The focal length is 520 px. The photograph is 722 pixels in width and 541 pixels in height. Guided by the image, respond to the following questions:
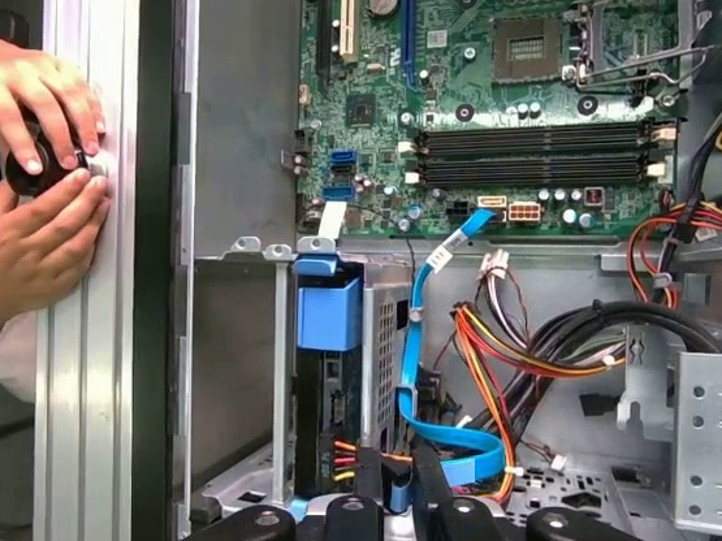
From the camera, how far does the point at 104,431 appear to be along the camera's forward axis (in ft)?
1.481

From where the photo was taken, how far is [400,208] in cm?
35.3

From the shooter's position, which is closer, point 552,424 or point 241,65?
point 241,65

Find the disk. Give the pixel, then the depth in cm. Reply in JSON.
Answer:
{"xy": [332, 405], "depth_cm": 22.3}

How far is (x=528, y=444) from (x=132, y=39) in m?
0.454

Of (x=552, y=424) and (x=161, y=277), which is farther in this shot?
(x=552, y=424)

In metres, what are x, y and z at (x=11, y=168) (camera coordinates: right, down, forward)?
(-0.290, -0.085, 0.422)

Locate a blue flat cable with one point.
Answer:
(452,435)

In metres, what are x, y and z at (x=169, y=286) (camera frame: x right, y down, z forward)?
(-0.084, 0.007, 0.226)

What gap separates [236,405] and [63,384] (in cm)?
25.7

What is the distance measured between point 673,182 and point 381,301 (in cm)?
19.8

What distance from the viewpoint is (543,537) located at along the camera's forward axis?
10.2cm

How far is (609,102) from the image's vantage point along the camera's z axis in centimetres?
31.5

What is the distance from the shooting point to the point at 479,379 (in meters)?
0.281

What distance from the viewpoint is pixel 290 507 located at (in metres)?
0.218

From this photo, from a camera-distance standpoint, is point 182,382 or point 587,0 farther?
point 587,0

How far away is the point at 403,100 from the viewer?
353 mm

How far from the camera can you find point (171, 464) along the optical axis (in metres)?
0.228

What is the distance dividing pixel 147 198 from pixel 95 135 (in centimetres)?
26.7
